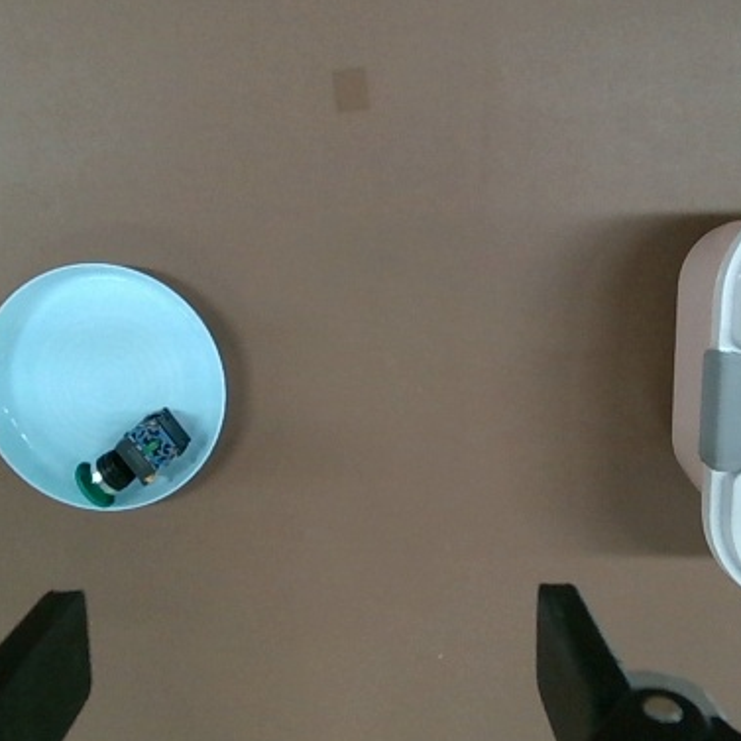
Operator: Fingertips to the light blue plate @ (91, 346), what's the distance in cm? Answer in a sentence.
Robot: From the fingertips, the distance to the light blue plate comes to 45 cm.
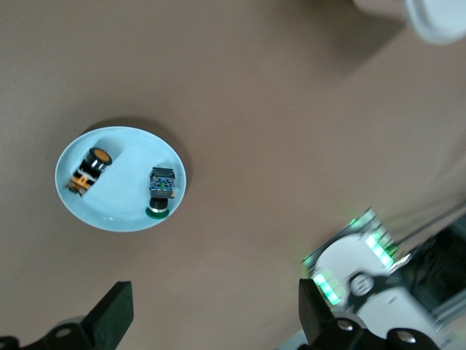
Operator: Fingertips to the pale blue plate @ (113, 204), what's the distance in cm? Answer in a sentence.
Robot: From the fingertips, the distance to the pale blue plate comes to 35 cm.
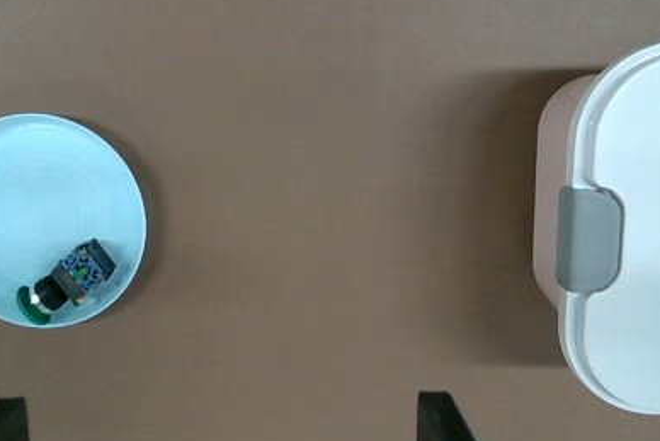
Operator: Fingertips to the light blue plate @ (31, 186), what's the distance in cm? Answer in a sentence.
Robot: From the fingertips, the distance to the light blue plate comes to 45 cm.
